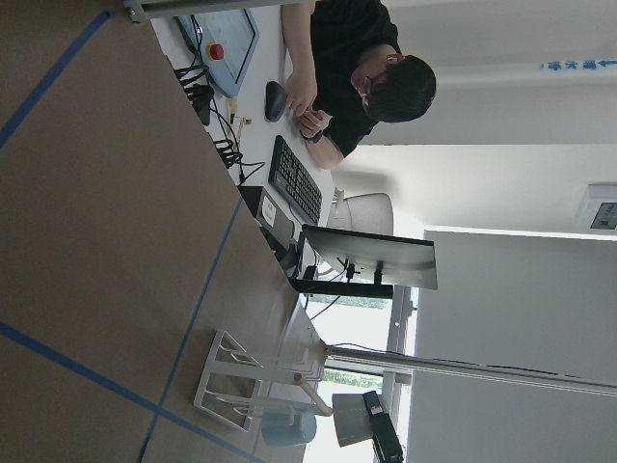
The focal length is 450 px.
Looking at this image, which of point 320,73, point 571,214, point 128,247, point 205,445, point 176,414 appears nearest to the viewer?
point 128,247

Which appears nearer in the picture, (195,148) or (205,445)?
(195,148)

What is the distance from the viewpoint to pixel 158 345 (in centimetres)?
63.9

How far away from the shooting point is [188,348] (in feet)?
2.336

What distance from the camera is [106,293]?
1.762 feet

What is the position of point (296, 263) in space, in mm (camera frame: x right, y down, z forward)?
(-37, 89, 1346)

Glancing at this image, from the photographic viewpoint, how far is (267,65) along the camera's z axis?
46.33 inches

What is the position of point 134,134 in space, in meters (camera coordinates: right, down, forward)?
(-0.221, -0.126, 0.570)

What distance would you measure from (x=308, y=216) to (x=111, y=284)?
0.998 meters

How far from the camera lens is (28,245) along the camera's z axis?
43.6 cm

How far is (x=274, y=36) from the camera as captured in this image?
3.958ft

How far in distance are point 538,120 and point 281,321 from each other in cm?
179.7

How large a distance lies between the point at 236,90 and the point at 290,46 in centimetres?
36.1

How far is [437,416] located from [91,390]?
2190mm

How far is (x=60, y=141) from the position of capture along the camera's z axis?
46.4cm

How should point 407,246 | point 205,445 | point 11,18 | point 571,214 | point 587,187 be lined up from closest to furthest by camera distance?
point 11,18, point 205,445, point 407,246, point 587,187, point 571,214

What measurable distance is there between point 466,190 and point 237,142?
72.88 inches

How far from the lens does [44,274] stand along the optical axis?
1.492 feet

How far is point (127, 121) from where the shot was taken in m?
0.557

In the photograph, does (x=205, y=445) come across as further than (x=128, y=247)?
Yes

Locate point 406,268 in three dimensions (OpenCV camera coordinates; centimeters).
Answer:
(26.3, 9.3, 120.9)

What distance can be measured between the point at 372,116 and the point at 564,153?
126.6 centimetres
